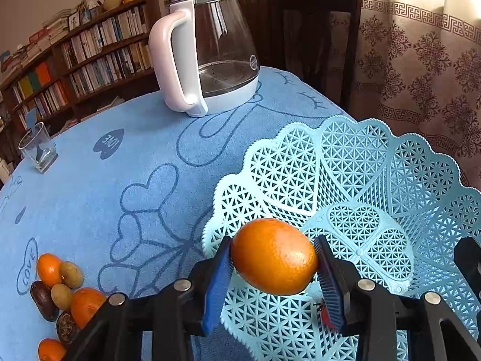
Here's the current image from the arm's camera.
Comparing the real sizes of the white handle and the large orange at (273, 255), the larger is the white handle.
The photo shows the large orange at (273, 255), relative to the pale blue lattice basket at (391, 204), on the left.
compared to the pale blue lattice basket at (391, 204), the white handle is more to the left in this shot.
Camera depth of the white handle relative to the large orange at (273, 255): farther.
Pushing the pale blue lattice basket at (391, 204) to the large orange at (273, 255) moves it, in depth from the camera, closer
